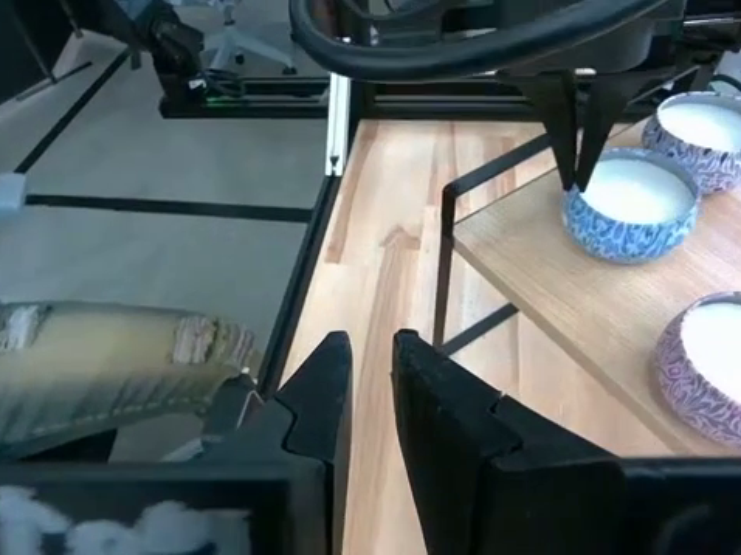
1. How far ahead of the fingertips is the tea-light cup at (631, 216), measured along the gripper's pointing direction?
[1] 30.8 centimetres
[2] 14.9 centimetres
2
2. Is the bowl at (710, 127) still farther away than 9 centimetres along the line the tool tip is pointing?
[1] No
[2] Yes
2
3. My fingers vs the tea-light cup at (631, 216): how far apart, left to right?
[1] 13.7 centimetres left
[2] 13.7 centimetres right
2
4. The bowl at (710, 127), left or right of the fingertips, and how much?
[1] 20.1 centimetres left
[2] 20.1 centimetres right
2
